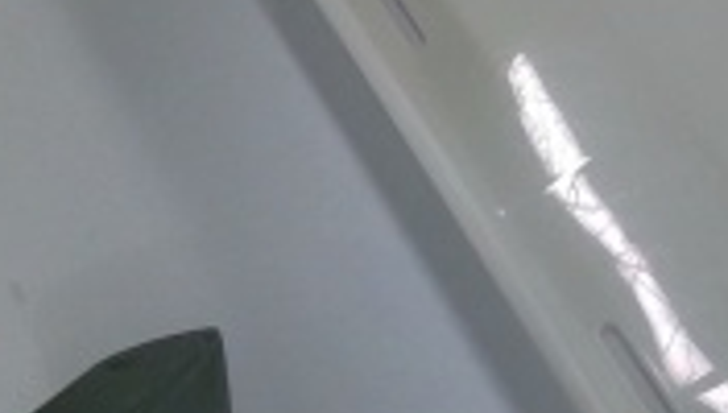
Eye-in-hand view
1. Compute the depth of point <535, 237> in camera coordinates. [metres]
0.189 metres
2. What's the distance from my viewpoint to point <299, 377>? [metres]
0.193 metres
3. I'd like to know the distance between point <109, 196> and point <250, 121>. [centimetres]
3.7 centimetres
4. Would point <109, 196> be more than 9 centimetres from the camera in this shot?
yes
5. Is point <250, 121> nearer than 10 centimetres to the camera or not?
no
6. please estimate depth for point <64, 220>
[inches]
8.9 inches
